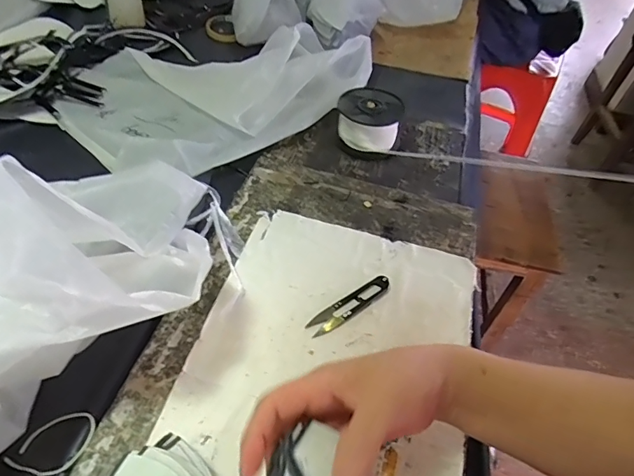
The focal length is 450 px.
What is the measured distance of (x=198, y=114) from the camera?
25.26 inches

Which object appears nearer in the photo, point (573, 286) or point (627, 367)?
point (627, 367)

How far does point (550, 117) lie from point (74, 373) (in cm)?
234.9

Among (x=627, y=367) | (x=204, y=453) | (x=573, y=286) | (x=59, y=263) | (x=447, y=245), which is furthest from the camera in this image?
(x=573, y=286)

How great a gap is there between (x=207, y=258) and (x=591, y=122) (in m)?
2.179

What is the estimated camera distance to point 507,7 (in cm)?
125.5

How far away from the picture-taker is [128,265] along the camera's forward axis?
1.133 ft

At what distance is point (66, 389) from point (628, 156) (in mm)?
1966

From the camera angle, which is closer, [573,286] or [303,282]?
[303,282]

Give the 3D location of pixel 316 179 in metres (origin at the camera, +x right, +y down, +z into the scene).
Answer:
(-0.001, -0.078, 0.594)

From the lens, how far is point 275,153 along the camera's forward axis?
2.075 ft

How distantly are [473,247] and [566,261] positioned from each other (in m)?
1.211

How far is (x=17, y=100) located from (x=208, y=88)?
27.3cm

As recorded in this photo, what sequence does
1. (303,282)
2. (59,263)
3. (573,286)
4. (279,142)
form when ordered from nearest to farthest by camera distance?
(59,263) < (303,282) < (279,142) < (573,286)

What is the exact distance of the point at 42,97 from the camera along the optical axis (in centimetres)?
65.6

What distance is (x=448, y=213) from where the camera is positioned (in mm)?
569

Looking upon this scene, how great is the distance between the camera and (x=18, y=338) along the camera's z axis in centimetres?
29.3

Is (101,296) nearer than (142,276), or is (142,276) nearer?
(101,296)

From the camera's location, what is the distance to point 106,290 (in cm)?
27.7

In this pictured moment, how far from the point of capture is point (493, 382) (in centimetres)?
32.0

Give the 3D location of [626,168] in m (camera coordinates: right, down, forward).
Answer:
(1.196, -0.267, 1.724)

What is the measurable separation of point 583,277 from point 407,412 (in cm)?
147.3

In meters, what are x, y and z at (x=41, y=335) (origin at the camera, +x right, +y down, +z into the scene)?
(-0.185, 0.065, 0.299)
